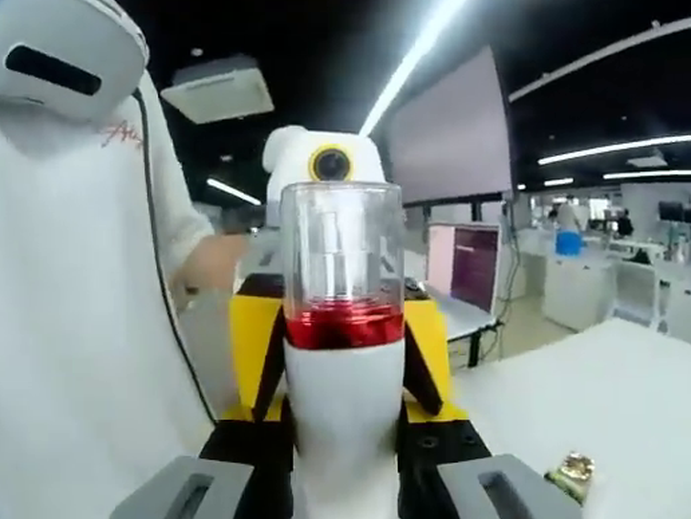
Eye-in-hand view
The actual distance between the point at x=383, y=293 and the point at x=288, y=457 is close to five centimetres.
In this image, the depth of the point at x=288, y=457 is roughly six centimetres.
The point at x=378, y=478 has a depth from the camera of eight centimetres.
From the camera, the point at x=413, y=130 is more distant than the point at x=383, y=293 by seventy-five centimetres.
The segment joining the point at x=304, y=65 and the point at x=462, y=433 has a length of two hundred ninety-five centimetres.
